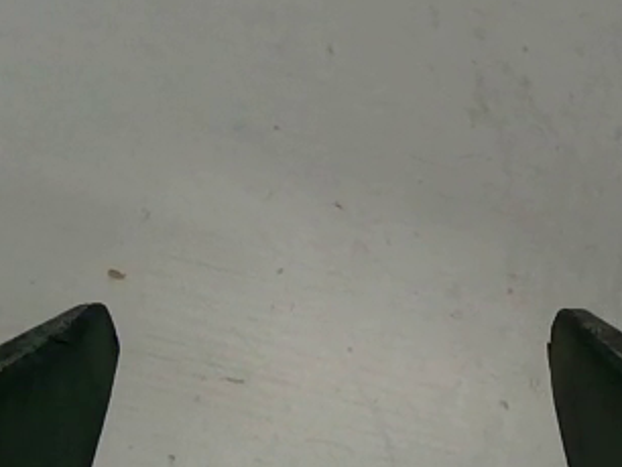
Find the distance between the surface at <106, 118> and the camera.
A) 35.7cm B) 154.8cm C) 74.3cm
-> A
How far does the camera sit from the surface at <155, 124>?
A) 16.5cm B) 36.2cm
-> B
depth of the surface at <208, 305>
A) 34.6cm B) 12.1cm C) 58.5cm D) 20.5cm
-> A
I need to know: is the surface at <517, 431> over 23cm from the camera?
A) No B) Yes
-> B
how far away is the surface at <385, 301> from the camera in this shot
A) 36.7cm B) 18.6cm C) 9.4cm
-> A
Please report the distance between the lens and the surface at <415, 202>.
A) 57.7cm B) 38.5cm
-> B
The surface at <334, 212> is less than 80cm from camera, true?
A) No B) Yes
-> B
